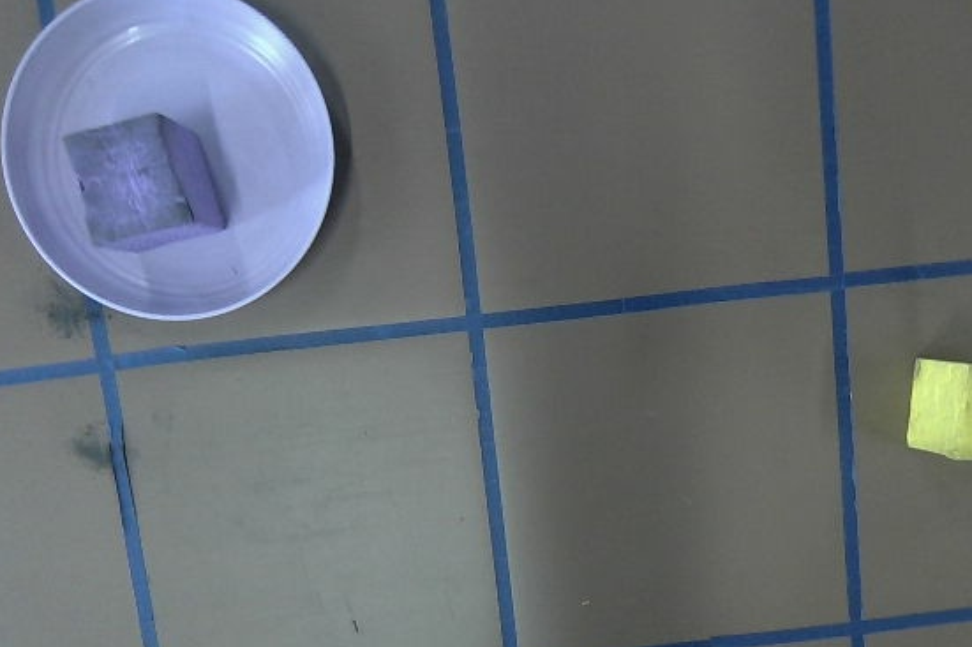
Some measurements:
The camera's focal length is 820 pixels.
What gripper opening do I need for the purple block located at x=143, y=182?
Approx. 74 mm.

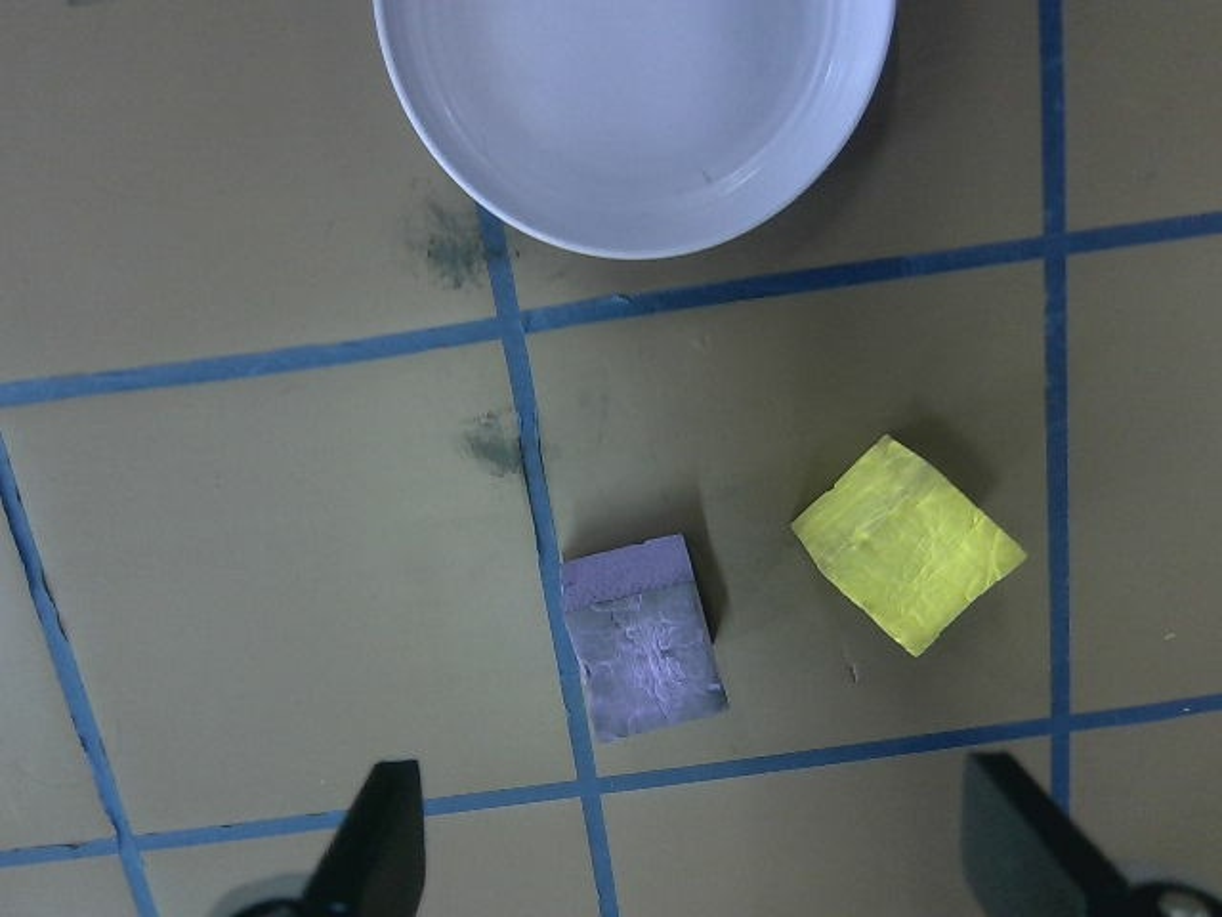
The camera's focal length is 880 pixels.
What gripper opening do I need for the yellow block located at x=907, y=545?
Approx. 78 mm.

